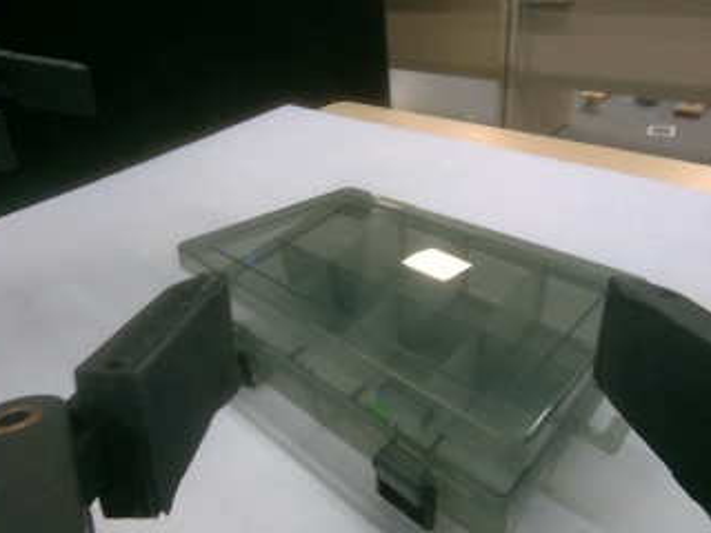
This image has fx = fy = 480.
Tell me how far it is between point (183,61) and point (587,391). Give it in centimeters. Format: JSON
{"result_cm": 69.1}
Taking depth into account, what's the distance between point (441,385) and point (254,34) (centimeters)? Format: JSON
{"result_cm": 73.8}
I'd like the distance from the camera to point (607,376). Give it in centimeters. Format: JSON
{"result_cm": 9.5}
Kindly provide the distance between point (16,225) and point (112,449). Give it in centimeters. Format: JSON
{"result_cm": 48.7}
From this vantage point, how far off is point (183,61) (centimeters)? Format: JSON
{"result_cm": 68.6}
